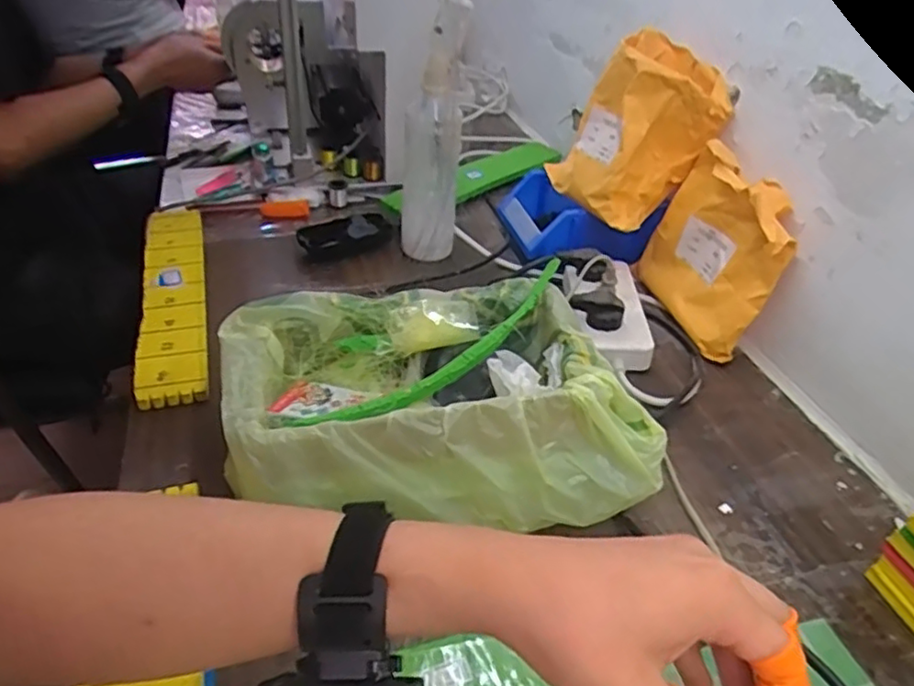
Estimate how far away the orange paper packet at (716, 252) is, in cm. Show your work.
Endpoints: (774, 181), (683, 329)
Real size ≈ 17.9 cm
Size in the image = √((774 − 683)² + (329 − 181)²) = 174 px
Focal length ≈ 650 px
Depth = focal length × real size / size in the image = 650 × 17.9 / 174 = 66.9 cm
